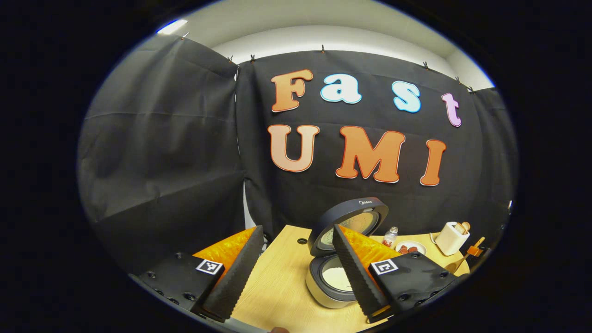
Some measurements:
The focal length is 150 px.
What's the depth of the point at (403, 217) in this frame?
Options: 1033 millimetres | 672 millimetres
672 millimetres
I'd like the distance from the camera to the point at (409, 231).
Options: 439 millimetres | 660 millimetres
660 millimetres
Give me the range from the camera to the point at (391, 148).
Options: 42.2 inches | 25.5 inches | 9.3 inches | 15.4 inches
25.5 inches
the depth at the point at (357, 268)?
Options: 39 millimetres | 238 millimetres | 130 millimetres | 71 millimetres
71 millimetres
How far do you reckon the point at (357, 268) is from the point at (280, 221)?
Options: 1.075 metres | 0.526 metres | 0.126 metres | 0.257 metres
1.075 metres
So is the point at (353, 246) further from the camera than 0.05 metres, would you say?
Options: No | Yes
Yes
